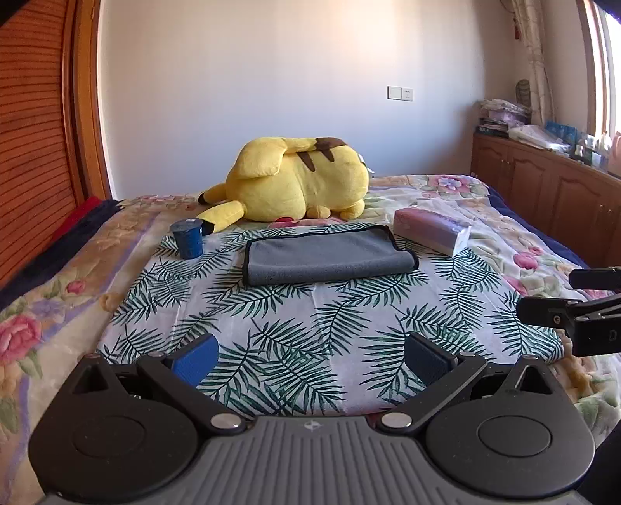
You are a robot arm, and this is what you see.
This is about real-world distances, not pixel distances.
how far away is pixel column 366, row 124 from pixel column 279, row 223
Round it.
Answer: roughly 124 cm
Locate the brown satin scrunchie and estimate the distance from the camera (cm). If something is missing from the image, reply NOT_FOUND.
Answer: NOT_FOUND
Do you see a tissue pack anywhere?
Answer: yes
Camera-to-blue cup @ column 188, row 239 range? Round it. If something is missing from the image, reply NOT_FOUND.
Answer: roughly 52 cm
I want to know how far pixel column 230, row 370 is from the camera. Round it.
Answer: roughly 31 cm
